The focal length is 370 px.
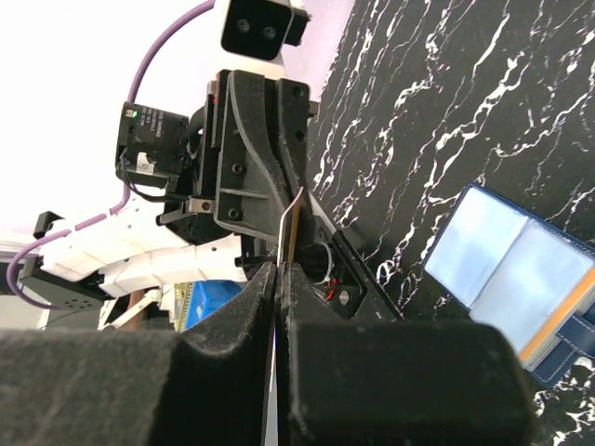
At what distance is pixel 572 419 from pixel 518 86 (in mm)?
271

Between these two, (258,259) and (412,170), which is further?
(258,259)

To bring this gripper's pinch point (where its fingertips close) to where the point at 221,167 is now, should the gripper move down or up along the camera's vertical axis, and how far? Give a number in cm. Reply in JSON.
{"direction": "up", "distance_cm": 5.5}

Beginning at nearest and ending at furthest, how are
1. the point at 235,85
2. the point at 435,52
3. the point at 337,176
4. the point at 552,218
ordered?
the point at 235,85 → the point at 552,218 → the point at 435,52 → the point at 337,176

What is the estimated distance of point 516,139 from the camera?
32.1 centimetres

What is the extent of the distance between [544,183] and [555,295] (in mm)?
93

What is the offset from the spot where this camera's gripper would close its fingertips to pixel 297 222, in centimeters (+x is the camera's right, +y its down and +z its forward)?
(0.8, -1.9, 4.0)

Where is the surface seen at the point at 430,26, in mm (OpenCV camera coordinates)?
(162, -244, 442)

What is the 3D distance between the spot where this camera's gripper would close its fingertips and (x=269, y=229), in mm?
59

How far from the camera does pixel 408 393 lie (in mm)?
30

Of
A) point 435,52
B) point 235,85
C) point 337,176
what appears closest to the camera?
point 235,85

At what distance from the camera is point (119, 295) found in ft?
1.62

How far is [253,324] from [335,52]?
68.0 cm

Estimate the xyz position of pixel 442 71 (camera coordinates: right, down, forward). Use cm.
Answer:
(16.5, -17.7, 41.3)

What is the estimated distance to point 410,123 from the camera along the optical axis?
1.481 ft

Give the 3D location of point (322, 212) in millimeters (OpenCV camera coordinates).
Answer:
(41, -24, 621)

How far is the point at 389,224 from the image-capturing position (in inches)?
18.13

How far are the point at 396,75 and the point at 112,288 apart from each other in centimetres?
47.3

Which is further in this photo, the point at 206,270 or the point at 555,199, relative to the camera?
the point at 206,270

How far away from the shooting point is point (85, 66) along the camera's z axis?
1.954 ft

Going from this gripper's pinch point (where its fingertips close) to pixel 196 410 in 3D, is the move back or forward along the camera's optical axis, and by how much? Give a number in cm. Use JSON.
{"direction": "back", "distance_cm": 11.8}

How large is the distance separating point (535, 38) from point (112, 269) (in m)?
0.53

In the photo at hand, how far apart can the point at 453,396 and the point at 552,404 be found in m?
0.32

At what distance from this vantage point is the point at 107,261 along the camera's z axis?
43.2 centimetres

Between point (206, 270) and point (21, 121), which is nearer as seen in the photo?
point (206, 270)

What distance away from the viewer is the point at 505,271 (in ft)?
0.97

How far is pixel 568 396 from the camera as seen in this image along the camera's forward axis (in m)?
0.26
